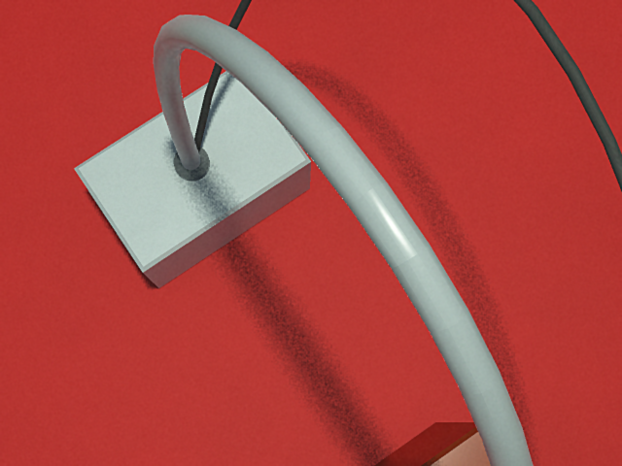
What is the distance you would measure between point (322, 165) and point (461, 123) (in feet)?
1.31

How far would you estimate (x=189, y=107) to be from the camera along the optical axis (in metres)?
0.54

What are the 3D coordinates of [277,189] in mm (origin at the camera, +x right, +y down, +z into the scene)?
(-18, -23, 551)

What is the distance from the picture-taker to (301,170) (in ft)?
1.79

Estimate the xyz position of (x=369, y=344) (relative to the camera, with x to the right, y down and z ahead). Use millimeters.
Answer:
(34, 64, 589)

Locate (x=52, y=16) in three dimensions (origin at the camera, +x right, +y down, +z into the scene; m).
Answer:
(-0.157, -0.132, 0.623)

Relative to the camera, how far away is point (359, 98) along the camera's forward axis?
61.5 cm

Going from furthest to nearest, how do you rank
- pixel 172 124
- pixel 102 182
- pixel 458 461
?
1. pixel 102 182
2. pixel 172 124
3. pixel 458 461

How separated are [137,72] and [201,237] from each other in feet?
0.44

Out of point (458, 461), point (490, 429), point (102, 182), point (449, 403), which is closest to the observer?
point (490, 429)

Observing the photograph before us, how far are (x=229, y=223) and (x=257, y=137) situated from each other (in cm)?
5.0

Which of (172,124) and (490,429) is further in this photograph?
(172,124)

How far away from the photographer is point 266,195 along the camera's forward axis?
54.8 centimetres

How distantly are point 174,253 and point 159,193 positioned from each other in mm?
32

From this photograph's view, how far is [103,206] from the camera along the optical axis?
533 mm

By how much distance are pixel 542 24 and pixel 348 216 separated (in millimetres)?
297

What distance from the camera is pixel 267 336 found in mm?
589

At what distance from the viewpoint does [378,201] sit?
0.22 meters

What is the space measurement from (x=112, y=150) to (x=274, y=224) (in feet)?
0.36

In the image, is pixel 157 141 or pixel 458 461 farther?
pixel 157 141

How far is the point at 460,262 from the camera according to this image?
1.961 feet

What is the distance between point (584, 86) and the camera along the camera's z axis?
309 mm
